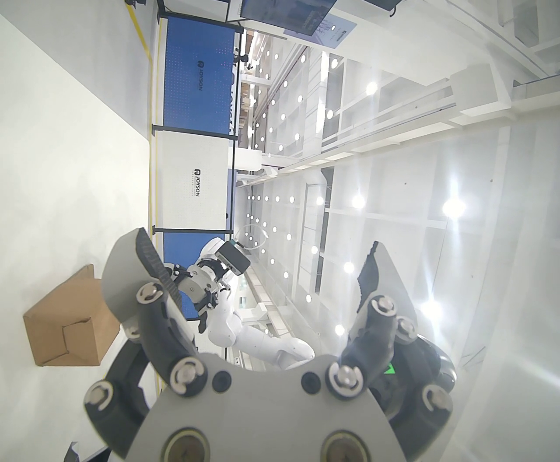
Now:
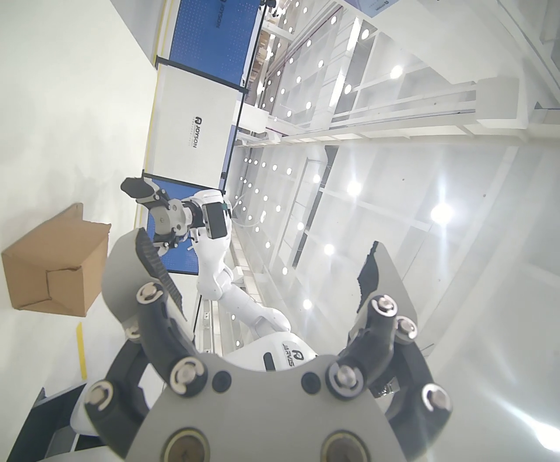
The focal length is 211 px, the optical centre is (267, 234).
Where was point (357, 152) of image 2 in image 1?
[353, 168]
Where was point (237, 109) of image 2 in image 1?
[231, 154]
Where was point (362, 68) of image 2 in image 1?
[339, 93]
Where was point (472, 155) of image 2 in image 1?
[466, 145]
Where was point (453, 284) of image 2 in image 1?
[487, 278]
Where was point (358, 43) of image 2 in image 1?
[330, 73]
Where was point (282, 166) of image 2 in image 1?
[285, 195]
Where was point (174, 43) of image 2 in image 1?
[165, 111]
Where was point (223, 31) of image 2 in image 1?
[207, 92]
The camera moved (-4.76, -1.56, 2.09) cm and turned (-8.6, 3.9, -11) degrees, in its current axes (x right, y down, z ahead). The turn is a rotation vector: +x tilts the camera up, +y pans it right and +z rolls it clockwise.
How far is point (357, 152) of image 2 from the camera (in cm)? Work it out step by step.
Match in image 1: (353, 168)
Lens distortion: small
With the camera's turn undone = (353, 168) rotated by (8.6, -3.9, 11) degrees = (355, 151)
Parallax in x = 355 − 357 = -2 px, too small to triangulate
Estimated depth ≈ 508.5 cm
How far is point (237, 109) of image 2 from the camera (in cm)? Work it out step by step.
Match in image 1: (231, 154)
Lens distortion: small
With the camera's turn undone = (231, 154) rotated by (8.6, -3.9, 11) degrees = (233, 107)
Parallax in x = 233 − 237 = -4 px, too small to triangulate
Estimated depth ≈ 284.5 cm
